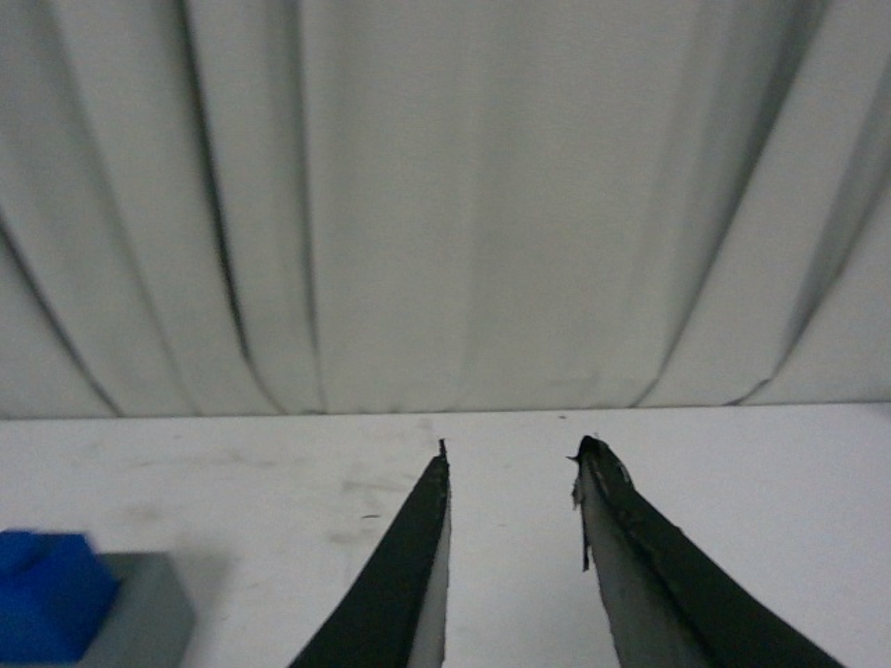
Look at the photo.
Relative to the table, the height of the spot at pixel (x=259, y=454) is 0 in.
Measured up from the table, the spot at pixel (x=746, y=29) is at 15 in.
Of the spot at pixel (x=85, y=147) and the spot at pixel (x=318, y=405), the spot at pixel (x=318, y=405) is lower.
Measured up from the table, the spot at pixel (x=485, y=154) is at 11 in.
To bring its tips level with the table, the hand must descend 13 in.
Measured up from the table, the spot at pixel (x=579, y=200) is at 10 in.
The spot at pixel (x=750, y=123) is 12 in above the table.
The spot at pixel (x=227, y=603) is 0 in above the table.
